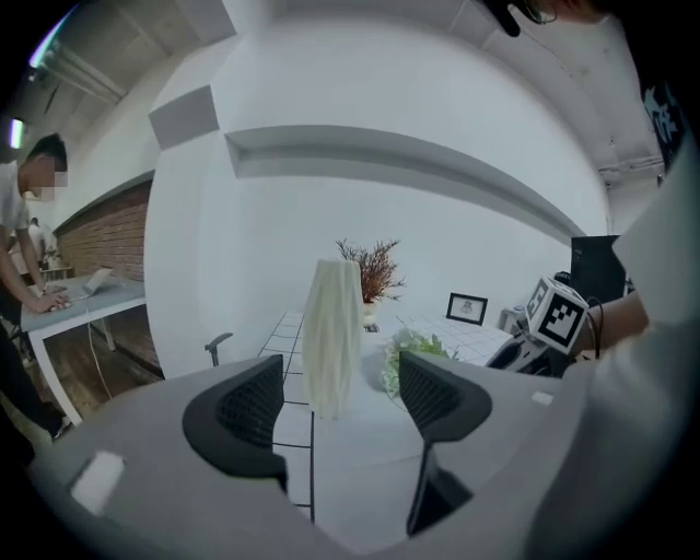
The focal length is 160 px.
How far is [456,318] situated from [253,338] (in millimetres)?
947

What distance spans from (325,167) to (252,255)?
51.9cm

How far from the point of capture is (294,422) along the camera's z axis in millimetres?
170

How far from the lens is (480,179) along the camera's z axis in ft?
2.27

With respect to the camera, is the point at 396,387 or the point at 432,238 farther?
the point at 432,238

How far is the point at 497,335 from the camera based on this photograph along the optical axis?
17.42 inches

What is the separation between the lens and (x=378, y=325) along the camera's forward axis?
53.0 centimetres

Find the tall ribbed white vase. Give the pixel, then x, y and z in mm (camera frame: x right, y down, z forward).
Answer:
(331, 328), at (-16, 51, 159)

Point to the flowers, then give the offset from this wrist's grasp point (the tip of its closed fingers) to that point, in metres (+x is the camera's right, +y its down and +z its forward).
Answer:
(392, 359), offset (0.068, 0.087, 0.150)

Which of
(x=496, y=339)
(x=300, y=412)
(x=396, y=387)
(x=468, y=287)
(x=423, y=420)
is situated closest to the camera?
(x=423, y=420)

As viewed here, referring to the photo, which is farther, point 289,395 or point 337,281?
point 289,395

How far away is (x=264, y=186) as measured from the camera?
65.6 centimetres

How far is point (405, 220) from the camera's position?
70.9cm

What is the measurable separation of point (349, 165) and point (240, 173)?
1.730 feet

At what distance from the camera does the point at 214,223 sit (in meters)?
0.55

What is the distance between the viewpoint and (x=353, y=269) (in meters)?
0.16

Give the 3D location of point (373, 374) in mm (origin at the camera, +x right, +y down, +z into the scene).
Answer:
(49, 188, 288)

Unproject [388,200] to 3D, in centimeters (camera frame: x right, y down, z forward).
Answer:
(18.5, -34.6, 69.4)

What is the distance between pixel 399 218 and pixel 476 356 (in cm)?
60.7
